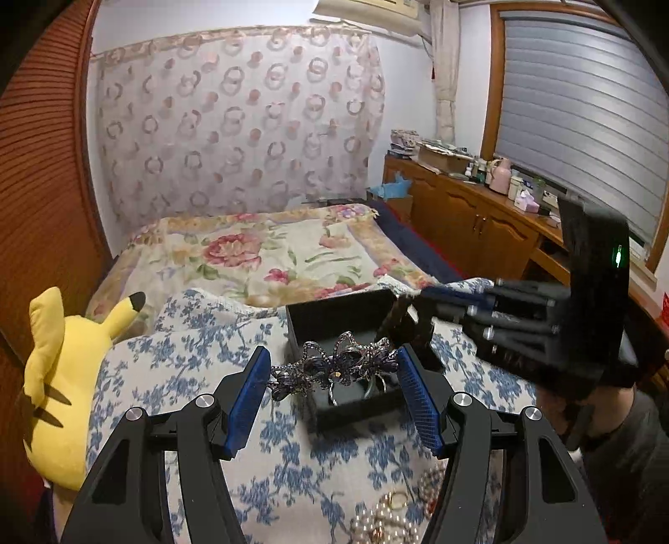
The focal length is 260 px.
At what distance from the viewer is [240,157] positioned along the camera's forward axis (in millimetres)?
1686

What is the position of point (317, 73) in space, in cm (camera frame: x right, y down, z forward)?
(-13.1, -161.3, 146.9)

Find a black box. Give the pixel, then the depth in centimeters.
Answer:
(335, 312), 29.8 centimeters

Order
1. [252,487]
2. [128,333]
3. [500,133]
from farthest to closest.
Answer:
[500,133]
[128,333]
[252,487]

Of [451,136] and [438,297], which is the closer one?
[438,297]

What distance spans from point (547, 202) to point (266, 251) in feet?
5.590

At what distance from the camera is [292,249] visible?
1057 millimetres

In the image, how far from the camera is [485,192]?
134.1 cm

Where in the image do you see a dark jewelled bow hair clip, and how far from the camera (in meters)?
(335, 368), 0.127 meters

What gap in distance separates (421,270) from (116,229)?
2267 millimetres

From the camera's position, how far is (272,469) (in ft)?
0.601

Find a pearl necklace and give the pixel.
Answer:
[385, 519]

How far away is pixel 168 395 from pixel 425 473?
0.912ft

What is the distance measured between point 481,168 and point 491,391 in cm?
184.5

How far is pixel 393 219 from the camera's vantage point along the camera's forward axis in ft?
4.425

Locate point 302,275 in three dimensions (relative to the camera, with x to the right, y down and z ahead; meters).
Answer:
(-0.113, -0.032, 0.903)

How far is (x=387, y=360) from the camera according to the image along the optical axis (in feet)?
0.418

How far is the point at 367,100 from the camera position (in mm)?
1708

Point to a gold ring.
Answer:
(395, 498)

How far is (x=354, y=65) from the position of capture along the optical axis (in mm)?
1496

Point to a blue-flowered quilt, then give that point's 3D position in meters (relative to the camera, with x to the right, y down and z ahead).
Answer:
(176,377), at (-0.184, 0.107, 0.244)

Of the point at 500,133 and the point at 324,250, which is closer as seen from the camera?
the point at 324,250
